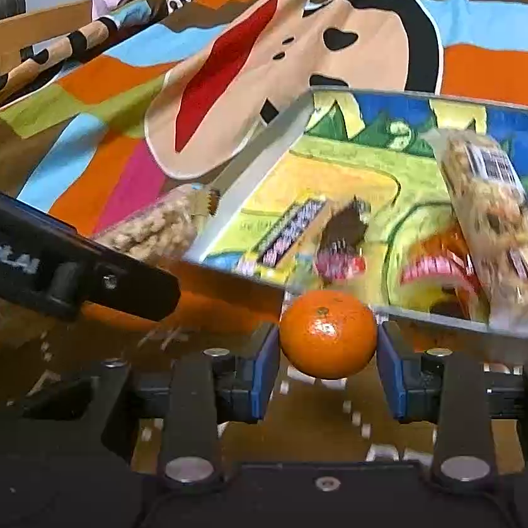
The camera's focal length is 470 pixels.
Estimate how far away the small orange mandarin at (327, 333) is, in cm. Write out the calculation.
Actual size ≈ 2.8 cm
Opposite edges: (327, 288), (327, 380)
Size in pixels = 380 - 288 = 92 px
Distance = focal length × actual size / size in pixels = 470 × 2.8 / 92 = 14.3 cm
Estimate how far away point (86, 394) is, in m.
0.08
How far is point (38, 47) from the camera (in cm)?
63.5
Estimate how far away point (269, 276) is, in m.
0.29
